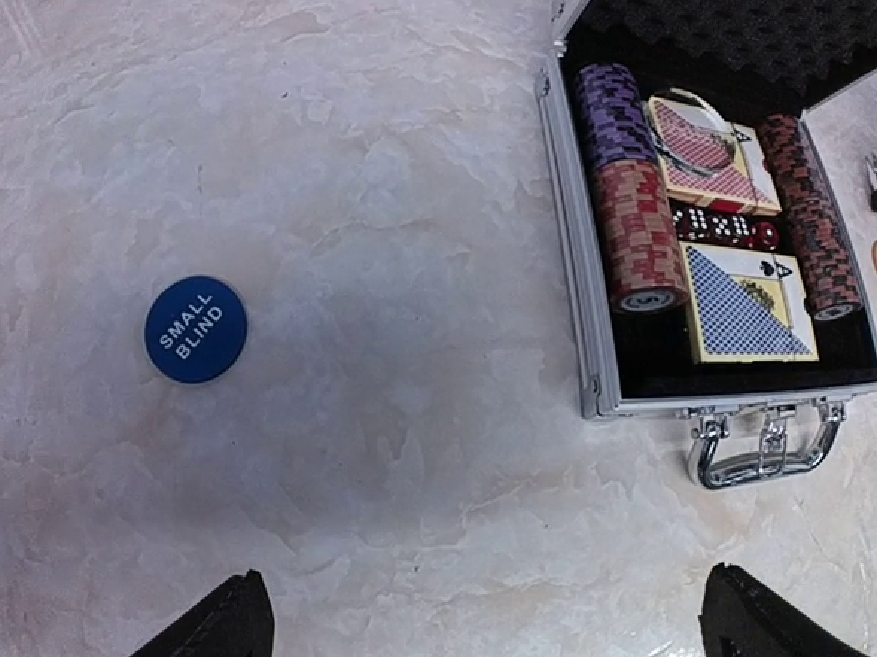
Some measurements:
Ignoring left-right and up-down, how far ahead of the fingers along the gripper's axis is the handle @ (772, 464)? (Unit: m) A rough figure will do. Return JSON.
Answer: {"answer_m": 0.13}
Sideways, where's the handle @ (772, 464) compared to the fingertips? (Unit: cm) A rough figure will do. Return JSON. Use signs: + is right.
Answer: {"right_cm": 15}
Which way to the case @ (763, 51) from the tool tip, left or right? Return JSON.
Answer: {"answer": "right"}
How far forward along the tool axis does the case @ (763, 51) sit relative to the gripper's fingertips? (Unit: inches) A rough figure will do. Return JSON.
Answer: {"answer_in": 10}
